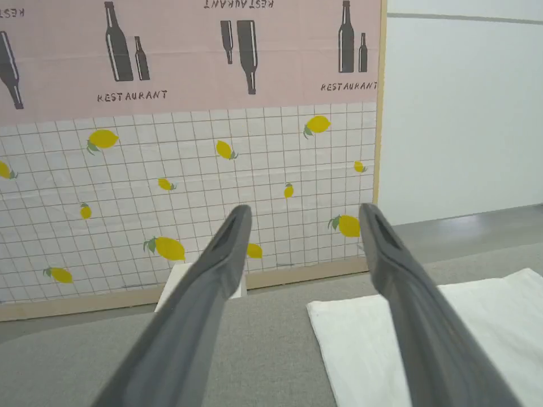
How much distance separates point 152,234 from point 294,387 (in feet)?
2.384

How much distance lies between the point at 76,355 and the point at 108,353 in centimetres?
4.4

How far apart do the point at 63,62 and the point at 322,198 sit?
783 millimetres

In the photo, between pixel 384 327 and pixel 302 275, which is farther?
pixel 302 275

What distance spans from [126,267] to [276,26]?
2.789 ft

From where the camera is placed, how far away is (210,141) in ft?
2.635

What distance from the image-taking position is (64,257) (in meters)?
0.897

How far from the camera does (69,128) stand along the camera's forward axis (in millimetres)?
754

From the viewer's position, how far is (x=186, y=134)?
79.0 centimetres

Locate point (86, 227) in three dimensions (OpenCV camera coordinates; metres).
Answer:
(-0.549, 0.071, 0.866)

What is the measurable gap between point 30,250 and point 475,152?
163.6 centimetres

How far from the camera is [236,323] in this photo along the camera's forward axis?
39.0cm

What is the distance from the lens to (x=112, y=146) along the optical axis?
78.3cm

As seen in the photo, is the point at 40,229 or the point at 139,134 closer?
the point at 139,134

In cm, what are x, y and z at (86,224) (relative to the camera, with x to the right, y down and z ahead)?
(-54.8, 6.2, 86.3)

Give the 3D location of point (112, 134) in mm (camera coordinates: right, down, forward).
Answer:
(-427, -187, 770)

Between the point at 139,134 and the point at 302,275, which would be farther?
the point at 302,275

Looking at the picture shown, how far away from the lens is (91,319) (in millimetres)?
935

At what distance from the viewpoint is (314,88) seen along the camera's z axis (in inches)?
30.58

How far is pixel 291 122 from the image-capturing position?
2.644 feet

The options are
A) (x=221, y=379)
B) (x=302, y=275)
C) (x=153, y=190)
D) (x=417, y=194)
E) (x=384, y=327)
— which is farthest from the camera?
(x=417, y=194)

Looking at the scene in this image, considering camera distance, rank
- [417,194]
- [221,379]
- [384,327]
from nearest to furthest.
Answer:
[221,379], [384,327], [417,194]

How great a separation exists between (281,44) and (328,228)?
58.2 centimetres
